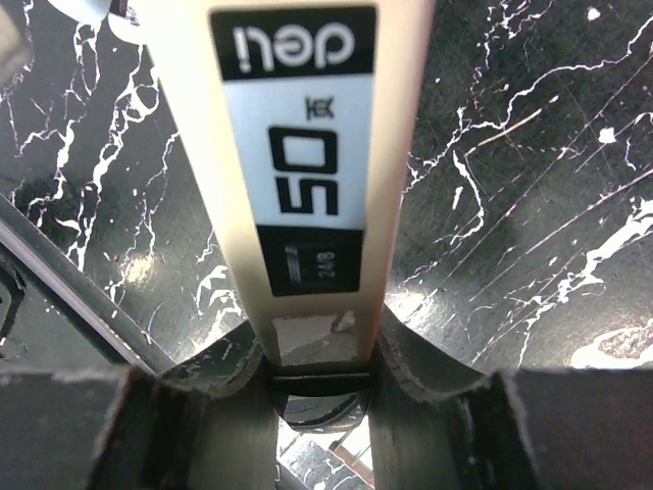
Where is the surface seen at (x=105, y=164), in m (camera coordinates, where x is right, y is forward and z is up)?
(-0.148, 0.260, 0.055)

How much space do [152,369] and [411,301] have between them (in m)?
0.199

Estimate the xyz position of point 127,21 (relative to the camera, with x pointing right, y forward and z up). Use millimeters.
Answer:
(-115, 223, 128)

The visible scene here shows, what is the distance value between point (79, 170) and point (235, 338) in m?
0.240

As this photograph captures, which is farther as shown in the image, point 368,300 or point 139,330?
point 139,330

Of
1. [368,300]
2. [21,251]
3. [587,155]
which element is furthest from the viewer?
[21,251]

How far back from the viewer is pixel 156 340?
0.905ft

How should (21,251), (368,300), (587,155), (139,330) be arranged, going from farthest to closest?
(21,251) > (139,330) > (587,155) > (368,300)

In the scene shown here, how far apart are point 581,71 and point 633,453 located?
0.181 metres

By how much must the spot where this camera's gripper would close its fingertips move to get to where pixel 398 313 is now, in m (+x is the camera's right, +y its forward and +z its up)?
(0.038, 0.063, -0.015)

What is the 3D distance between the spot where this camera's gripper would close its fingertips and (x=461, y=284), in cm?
8.3

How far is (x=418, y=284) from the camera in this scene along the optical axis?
20.6 cm

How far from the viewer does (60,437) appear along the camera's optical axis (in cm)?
3.1

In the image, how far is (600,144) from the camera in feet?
0.549

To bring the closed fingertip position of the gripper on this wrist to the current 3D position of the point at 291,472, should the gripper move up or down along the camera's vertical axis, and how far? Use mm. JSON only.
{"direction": "down", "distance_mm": 21}

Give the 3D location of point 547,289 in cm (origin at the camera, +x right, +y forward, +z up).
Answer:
(10.1, 18.6, -1.9)

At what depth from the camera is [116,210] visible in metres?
0.265

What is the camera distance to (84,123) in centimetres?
26.0

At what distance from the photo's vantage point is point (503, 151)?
18.0cm

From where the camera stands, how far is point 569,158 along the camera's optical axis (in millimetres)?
172

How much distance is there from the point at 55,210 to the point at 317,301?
28.6 cm

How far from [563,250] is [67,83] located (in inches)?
12.11

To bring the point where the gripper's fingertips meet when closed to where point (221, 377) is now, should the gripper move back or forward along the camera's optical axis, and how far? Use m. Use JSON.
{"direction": "back", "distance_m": 0.077}

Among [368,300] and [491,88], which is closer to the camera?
[368,300]

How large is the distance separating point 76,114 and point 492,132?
0.842 feet

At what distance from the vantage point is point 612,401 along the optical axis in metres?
0.033

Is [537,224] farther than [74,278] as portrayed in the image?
No
